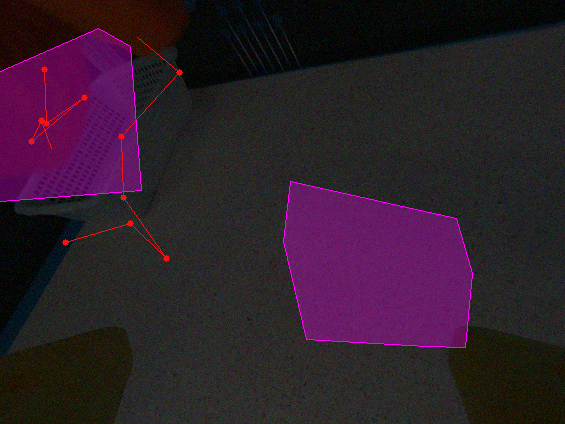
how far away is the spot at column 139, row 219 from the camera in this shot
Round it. 60cm
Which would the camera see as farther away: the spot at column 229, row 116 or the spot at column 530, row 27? The spot at column 229, row 116
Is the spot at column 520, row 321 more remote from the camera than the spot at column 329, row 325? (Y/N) N
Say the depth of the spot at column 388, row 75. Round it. 49cm
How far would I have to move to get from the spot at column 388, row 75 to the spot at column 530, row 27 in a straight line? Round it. 18cm
